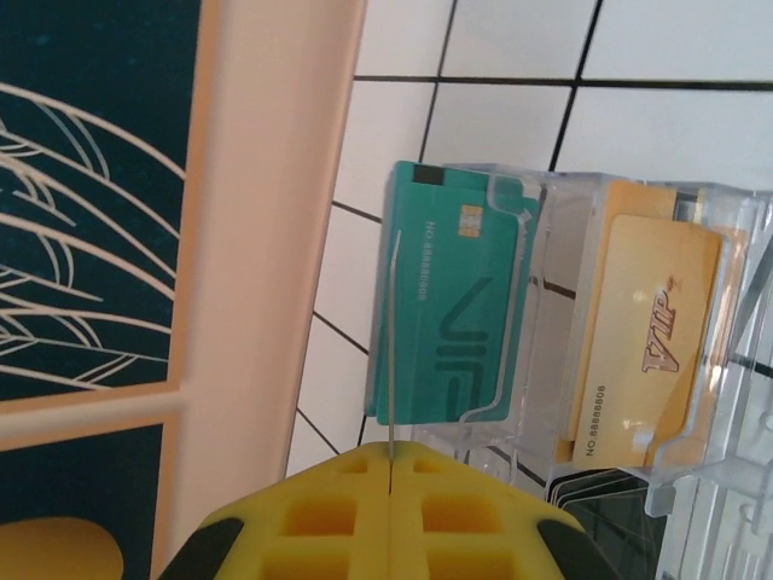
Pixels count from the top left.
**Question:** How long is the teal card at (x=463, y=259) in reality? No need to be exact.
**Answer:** 9 cm

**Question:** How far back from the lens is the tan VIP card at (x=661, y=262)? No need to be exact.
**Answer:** 16 cm

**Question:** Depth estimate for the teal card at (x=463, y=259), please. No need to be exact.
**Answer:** 17 cm

